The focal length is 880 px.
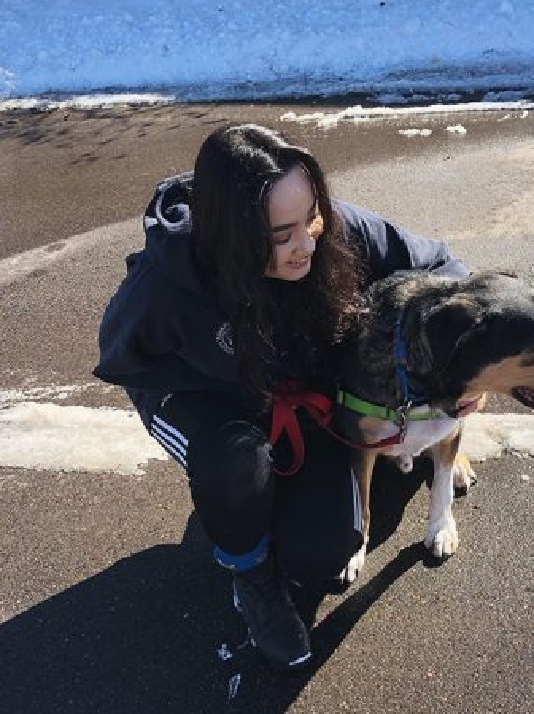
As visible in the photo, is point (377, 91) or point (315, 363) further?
point (377, 91)

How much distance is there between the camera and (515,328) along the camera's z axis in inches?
114

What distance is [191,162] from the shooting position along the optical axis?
6.88 m

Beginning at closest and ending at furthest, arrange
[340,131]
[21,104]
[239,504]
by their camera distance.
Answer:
1. [239,504]
2. [340,131]
3. [21,104]

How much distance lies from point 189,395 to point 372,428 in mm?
662

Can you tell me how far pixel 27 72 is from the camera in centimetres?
952

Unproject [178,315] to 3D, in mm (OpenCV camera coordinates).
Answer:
(-289, -136, 2947)

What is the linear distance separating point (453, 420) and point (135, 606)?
135 cm

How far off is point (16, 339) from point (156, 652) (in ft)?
8.18

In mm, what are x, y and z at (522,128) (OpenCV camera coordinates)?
(1949, -1749, 6678)

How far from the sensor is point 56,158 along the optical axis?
24.3ft

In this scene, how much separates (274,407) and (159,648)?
3.03 ft

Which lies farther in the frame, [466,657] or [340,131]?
[340,131]

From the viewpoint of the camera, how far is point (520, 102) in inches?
281

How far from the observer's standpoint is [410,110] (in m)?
7.30

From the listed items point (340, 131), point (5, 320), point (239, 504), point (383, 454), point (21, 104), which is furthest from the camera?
point (21, 104)

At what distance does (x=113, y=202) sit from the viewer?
650 centimetres

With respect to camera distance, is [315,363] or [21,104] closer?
[315,363]

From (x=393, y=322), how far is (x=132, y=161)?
450 cm

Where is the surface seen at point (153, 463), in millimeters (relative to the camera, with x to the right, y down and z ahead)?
(-500, 471, 3945)

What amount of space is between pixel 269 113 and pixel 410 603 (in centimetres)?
544

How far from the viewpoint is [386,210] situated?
580cm

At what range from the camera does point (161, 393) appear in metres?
3.17
